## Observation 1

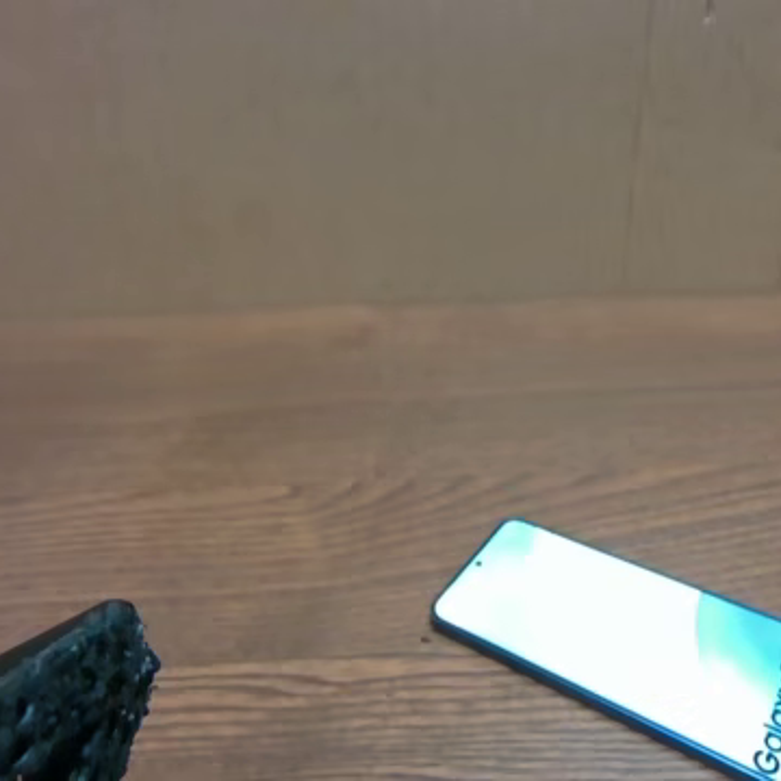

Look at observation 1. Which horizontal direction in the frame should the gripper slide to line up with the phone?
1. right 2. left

1. right

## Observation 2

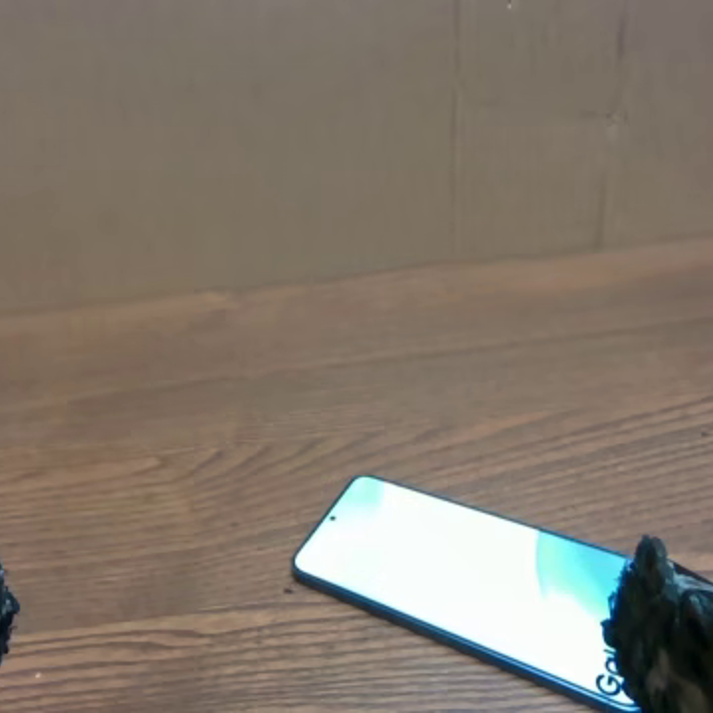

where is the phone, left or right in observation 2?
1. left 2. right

2. right

